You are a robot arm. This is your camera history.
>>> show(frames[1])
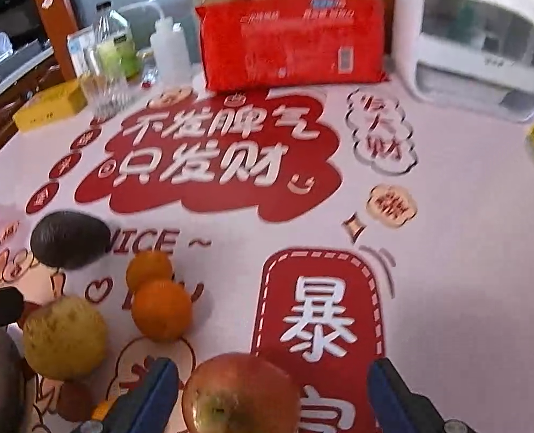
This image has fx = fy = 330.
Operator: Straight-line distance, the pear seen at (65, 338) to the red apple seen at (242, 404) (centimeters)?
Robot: ~13.0 centimeters
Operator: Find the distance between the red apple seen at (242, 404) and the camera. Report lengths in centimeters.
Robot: ~14.2 centimeters
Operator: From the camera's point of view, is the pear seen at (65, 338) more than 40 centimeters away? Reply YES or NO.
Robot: NO
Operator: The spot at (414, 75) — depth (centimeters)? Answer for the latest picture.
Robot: ~42.5 centimeters
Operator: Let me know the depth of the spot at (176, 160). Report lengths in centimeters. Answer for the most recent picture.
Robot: ~38.3 centimeters
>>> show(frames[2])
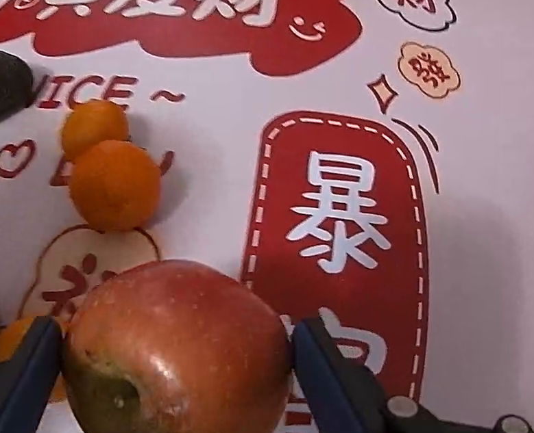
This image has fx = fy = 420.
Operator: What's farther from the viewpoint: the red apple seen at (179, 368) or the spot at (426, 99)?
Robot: the spot at (426, 99)
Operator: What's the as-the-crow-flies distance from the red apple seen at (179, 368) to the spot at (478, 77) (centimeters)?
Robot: ~29.3 centimeters
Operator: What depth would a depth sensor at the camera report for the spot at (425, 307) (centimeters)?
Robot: ~19.8 centimeters
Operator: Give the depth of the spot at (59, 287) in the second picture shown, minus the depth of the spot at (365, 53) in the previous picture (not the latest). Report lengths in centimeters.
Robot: -26.6 centimeters
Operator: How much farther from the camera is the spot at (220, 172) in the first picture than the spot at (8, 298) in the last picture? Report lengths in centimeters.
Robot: 17.3 centimeters
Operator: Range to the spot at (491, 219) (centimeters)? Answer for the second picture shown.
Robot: ~22.3 centimeters
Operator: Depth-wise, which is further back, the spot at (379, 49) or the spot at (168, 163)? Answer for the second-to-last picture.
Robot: the spot at (379, 49)
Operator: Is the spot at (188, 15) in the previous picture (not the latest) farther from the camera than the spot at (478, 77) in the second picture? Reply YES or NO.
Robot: YES
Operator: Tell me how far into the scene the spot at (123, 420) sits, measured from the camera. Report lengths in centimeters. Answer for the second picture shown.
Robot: ~9.1 centimeters
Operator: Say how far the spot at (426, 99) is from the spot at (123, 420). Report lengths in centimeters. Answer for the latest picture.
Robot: ~25.4 centimeters
